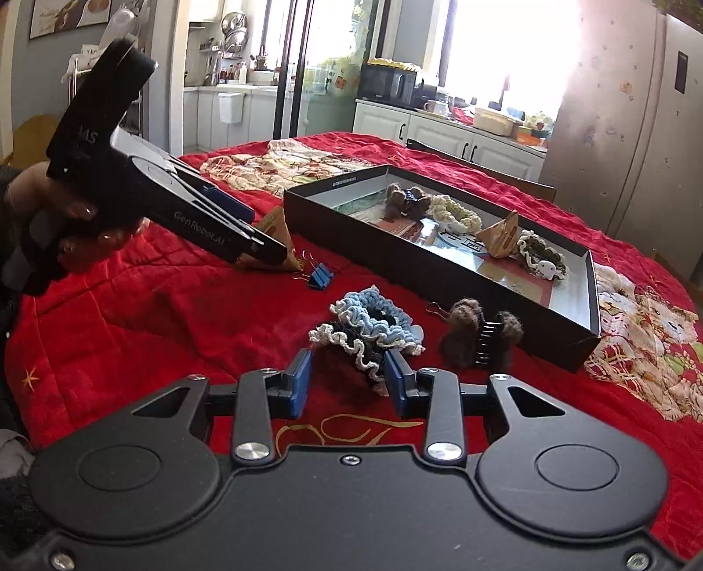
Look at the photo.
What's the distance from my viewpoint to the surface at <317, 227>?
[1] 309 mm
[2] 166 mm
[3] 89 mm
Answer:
1
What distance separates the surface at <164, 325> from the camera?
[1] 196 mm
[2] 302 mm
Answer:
1
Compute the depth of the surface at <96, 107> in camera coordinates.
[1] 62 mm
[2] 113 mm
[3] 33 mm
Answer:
2
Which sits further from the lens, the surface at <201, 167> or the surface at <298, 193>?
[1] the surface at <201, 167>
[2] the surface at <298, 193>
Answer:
1
